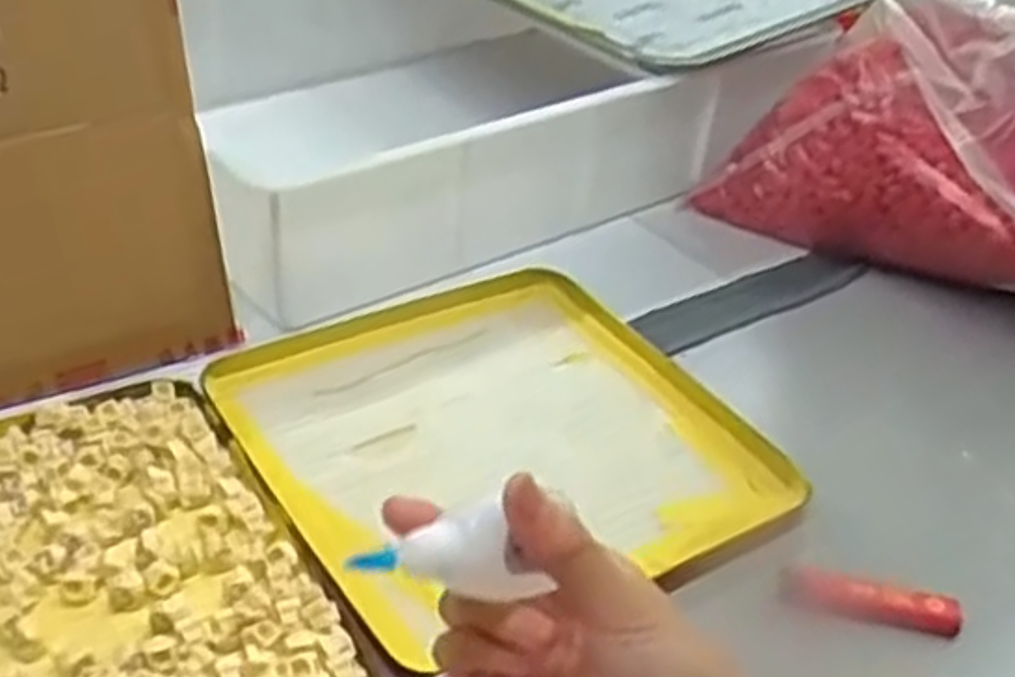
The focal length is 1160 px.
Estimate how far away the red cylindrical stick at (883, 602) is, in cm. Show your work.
Opposite edges: (780, 582), (963, 620)
Real span ≈ 8.5 cm
Span in pixels = √((963 - 780)² + (620 - 582)²) = 187 px
Depth = focal length × real span / span in pixels = 1160 × 8.5 / 187 = 52.7 cm
